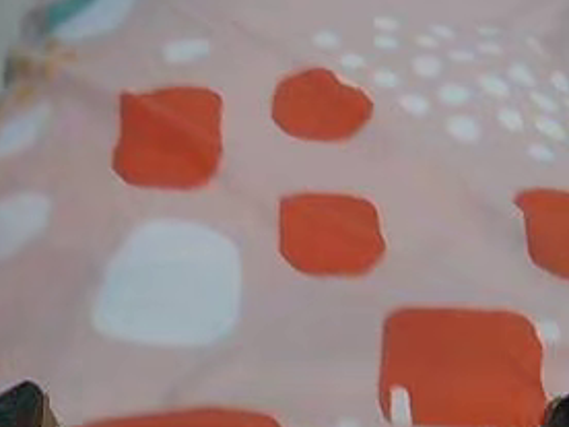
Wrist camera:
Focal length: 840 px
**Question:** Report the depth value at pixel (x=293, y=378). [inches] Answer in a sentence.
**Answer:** The camera is separated from pixel (x=293, y=378) by 9.2 inches.

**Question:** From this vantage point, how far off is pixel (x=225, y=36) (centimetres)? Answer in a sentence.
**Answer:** Pixel (x=225, y=36) is at a depth of 38.1 centimetres.

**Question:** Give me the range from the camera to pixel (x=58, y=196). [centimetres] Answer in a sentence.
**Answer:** Pixel (x=58, y=196) is at a depth of 30.1 centimetres.

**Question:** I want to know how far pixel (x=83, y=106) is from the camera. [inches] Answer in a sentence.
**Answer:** Pixel (x=83, y=106) lies at roughly 13.6 inches from the camera.

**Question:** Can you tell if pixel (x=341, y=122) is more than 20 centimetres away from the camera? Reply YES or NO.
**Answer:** YES.

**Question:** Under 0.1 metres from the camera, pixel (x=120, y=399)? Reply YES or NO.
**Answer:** NO.

